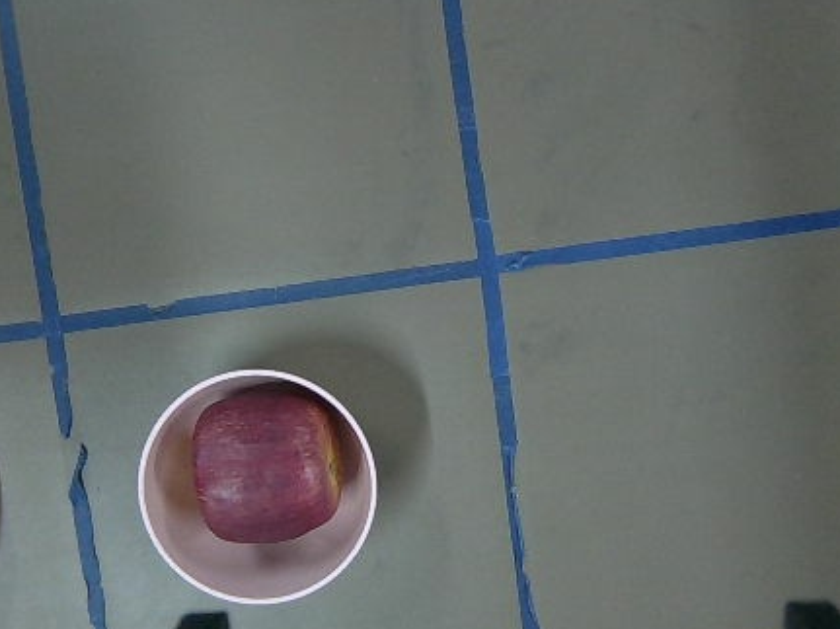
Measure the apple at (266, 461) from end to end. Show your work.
Actual size ≈ 7.9 cm
Endpoints: (255, 389), (278, 540)
Size in pixels = √((278 − 255)² + (540 − 389)²) = 153 px
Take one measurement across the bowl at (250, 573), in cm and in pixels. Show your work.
Actual size ≈ 12.5 cm
Endpoints: (139, 486), (375, 486)
Size in pixels = 375 − 139 = 236 px
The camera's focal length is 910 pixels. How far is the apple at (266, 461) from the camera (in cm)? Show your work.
Depth = focal length × actual size / size in pixels = 910 × 7.9 / 153 = 47.0 cm
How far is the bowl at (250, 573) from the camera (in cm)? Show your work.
Depth = focal length × actual size / size in pixels = 910 × 12.5 / 236 = 48.2 cm
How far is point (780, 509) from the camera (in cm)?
51.7
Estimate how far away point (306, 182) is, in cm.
50.0
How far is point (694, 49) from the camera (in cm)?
49.4
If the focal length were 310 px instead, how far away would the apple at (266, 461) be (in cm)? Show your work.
Depth = focal length × actual size / size in pixels = 310 × 7.9 / 153 = 16.0 cm
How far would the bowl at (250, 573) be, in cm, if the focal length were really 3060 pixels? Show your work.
Depth = focal length × actual size / size in pixels = 3060 × 12.5 / 236 = 162.1 cm
